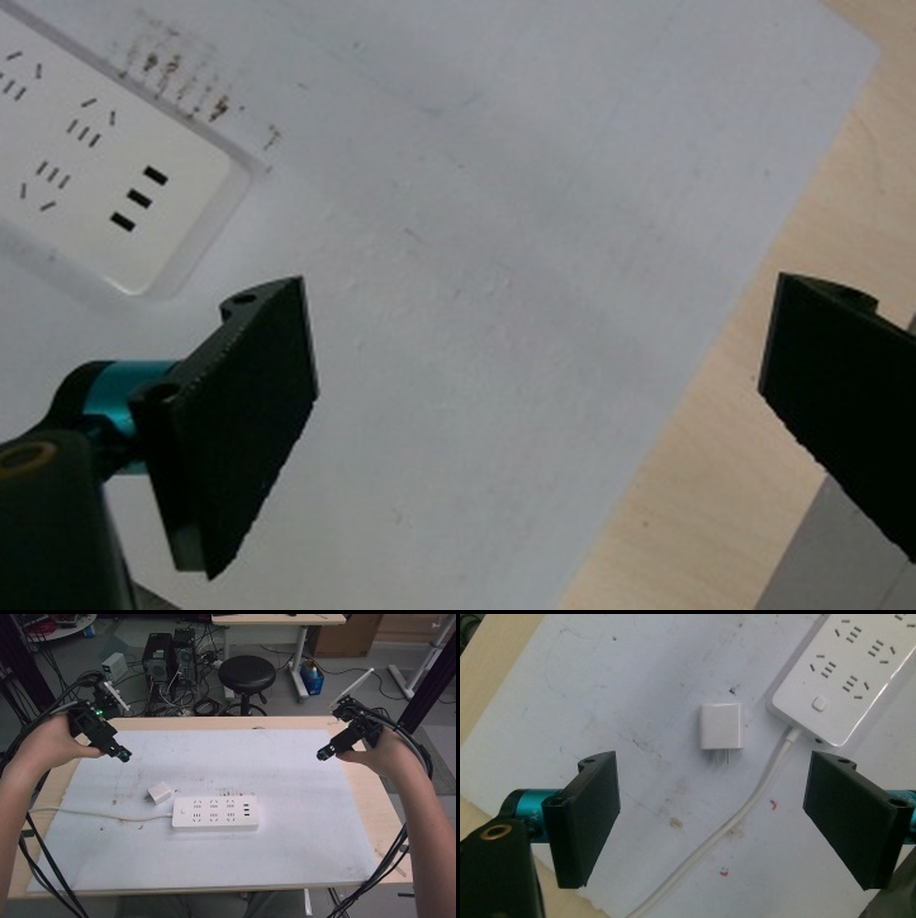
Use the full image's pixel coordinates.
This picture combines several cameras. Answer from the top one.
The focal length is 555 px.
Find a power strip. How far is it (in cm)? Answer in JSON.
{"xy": [74, 153], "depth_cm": 27.5}
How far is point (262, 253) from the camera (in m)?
0.31
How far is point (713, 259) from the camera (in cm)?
33.4
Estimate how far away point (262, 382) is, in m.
0.09
